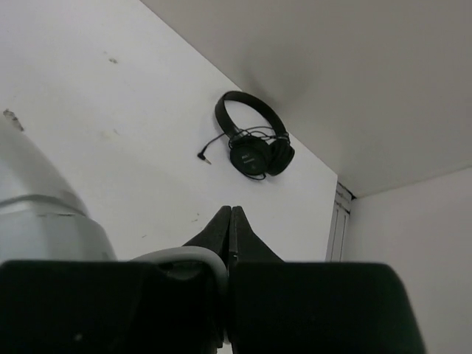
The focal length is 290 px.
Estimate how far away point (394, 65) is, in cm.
45.0
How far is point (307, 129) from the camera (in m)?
0.62
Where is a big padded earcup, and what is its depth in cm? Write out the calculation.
Location: (282, 151)
Edges: (279, 173), (283, 139)
Size in pixels = √((283 − 279)² + (173 − 139)²) = 34 px
Actual size ≈ 6.1 cm
Distance = focal length × actual size / size in pixels = 290 × 6.1 / 34 = 52.0 cm
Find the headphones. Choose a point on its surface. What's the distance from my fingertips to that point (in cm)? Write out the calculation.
Where the fingertips would meet: at (231, 212), depth ≈ 14.9 cm
Headphones: at (256, 158), depth ≈ 48.9 cm
Ahead = object depth − fingertip depth = 48.9 − 14.9 = 34.0 cm
Right of the fingertips ≈ 2.9 cm
Down from the fingertips ≈ -4.7 cm
Total distance = √(ahead² + right² + down²) = √(34.0² + 2.9² + (-4.7)²) = 34.4 cm
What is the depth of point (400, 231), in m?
0.60
